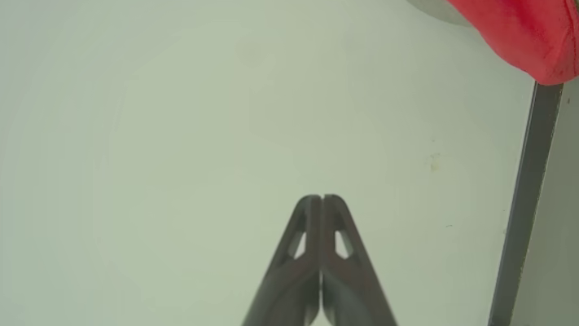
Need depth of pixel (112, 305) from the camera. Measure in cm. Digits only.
70.6
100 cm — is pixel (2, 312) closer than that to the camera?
Yes
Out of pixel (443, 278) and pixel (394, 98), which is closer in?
pixel (394, 98)
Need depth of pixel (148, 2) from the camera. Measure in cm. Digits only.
53.3
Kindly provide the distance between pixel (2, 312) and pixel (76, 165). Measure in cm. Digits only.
30.9
